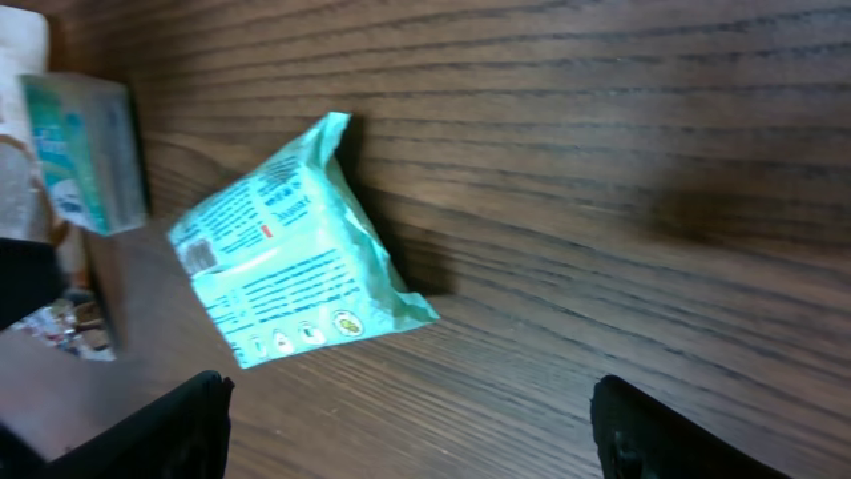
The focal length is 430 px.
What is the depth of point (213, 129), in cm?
19.1
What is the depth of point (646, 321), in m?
0.13
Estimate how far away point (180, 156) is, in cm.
20.8
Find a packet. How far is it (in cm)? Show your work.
Location: (286, 266)
Edges: (256, 169), (333, 344)
Size in the image = √((333 - 256)² + (344 - 169)²) = 191 px
Actual size ≈ 7.0 cm
Depth = focal length × actual size / size in the image = 430 × 7.0 / 191 = 15.8 cm
